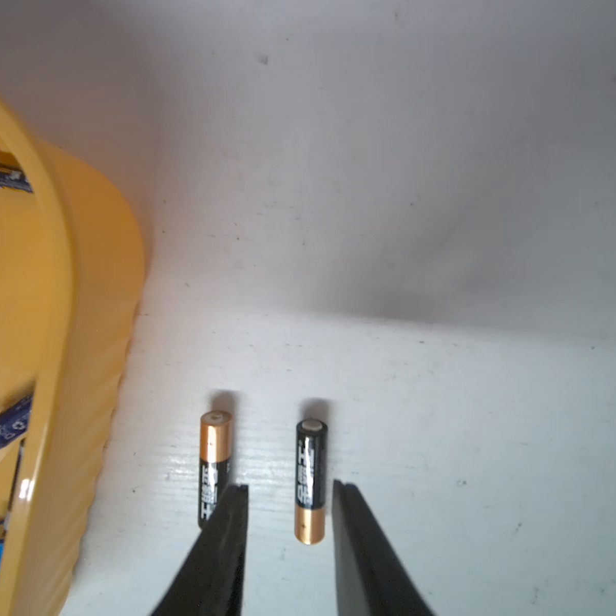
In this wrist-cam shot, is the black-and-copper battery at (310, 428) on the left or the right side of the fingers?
Right.
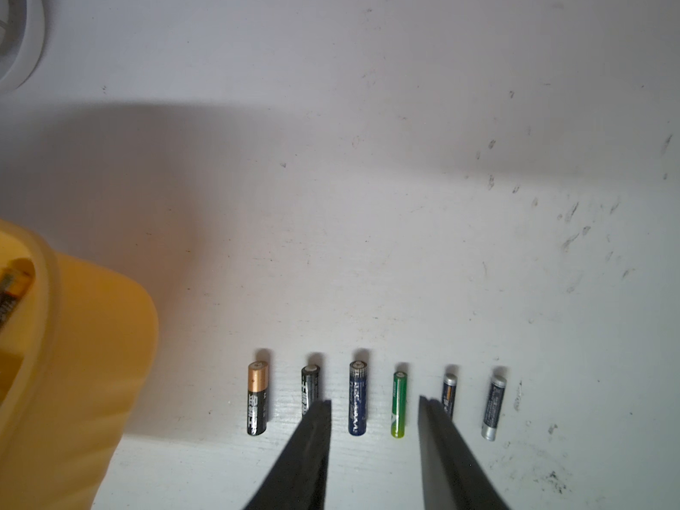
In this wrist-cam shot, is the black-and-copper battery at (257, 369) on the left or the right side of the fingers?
Left.
